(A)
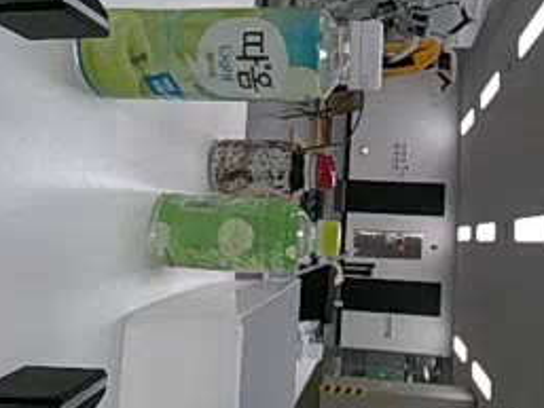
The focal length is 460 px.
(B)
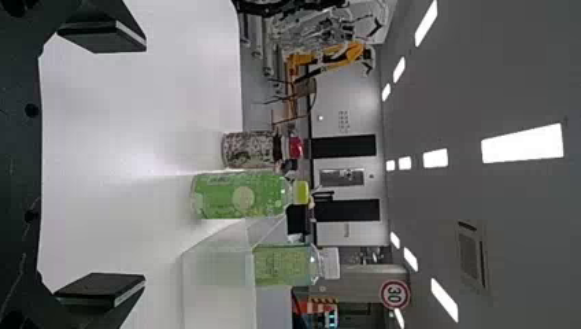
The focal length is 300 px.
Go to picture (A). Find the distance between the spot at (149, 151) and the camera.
The depth is 0.38 metres.
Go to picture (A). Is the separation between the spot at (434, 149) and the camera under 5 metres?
No
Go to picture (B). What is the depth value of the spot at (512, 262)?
Around 3.00 metres.
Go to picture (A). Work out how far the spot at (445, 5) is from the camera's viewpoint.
It's about 3.58 metres away.
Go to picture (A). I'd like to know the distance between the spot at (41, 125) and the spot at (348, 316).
About 8.83 metres apart.
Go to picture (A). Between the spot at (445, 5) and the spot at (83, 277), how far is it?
About 3.99 metres.
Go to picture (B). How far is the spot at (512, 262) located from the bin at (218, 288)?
Close to 3.66 metres.
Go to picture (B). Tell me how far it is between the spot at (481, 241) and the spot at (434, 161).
Best guess: 1.67 metres.
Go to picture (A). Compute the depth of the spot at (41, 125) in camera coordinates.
0.26 metres or so.
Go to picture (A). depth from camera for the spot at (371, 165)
It's roughly 8.20 metres from the lens.
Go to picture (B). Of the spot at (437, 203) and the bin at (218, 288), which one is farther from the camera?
Farther: the spot at (437, 203)
